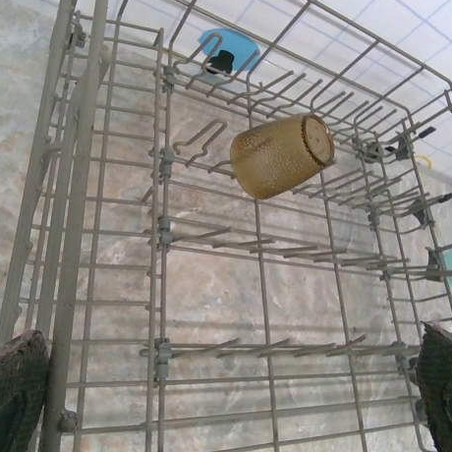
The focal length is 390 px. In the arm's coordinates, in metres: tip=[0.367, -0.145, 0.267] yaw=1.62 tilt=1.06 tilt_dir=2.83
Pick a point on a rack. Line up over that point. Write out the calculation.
Rack: pixel (174, 290)
Going straight down, the gripper lands at: (53, 394)
Error right in the picture ≈ 0.093 m
Error up in the picture ≈ 0.096 m
Picture right, in the arm's axes = (cos(yaw), sin(yaw)) = (cos(1.62), sin(1.62)) = (-0.049, 0.999)
Picture up, in the arm's axes = (-sin(yaw), cos(yaw)) = (-0.999, -0.049)
Move = error right × picture right + error up × picture up = 0.093 × (-0.049, 0.999) + 0.096 × (-0.999, -0.049) = (-0.100, 0.088) m
Target = tip + move = (0.367, -0.145) + (-0.100, 0.088) = (0.267, -0.057) m
Distance to move = √((-0.100)² + 0.088²) = 0.133 m
Lined up before the move (within 0.02 m)? 0.133 ≥ 0.02, so no
